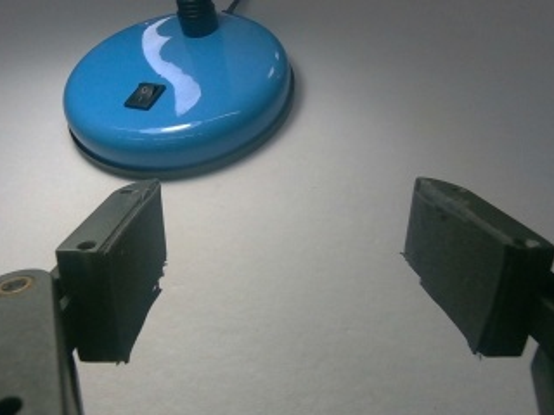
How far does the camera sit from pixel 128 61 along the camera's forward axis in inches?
8.92

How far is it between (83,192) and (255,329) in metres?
0.121

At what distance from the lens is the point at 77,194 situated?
0.197 metres

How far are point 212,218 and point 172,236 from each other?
0.021 meters

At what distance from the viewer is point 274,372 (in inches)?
5.49

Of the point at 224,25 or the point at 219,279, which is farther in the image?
the point at 224,25

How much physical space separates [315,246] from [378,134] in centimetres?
8.2

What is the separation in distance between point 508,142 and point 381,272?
0.109 m

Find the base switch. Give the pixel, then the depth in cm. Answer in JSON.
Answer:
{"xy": [146, 95], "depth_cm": 20.2}

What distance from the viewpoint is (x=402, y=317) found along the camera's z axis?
0.493 feet

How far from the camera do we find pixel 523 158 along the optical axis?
0.651ft

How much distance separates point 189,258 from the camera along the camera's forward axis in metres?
0.170

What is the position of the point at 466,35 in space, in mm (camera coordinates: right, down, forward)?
(134, -122, 271)

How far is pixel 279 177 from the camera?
0.198 metres

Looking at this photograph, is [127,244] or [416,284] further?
[416,284]

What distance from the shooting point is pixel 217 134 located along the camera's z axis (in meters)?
0.194

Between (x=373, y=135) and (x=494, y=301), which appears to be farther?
(x=373, y=135)

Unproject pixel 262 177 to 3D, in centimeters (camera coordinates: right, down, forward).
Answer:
(-0.8, -1.6, 19.8)
